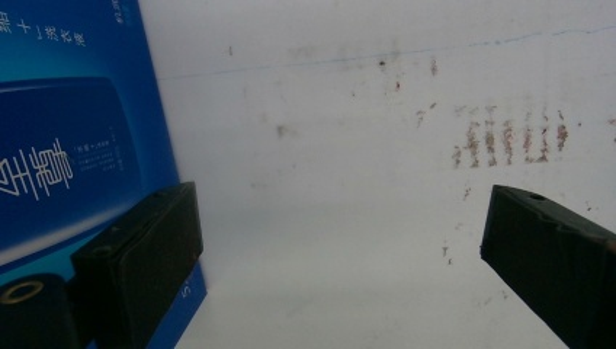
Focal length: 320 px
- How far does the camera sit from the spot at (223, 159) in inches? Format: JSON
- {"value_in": 8.5}
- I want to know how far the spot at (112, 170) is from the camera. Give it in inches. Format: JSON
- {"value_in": 5.9}
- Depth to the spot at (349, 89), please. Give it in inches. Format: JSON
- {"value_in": 7.9}
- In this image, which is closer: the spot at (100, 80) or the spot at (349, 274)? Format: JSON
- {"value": "spot at (100, 80)"}
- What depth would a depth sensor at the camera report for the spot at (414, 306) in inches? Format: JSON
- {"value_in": 9.5}
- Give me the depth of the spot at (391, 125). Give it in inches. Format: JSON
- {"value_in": 8.1}
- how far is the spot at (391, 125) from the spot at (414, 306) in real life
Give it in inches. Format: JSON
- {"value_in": 5.5}
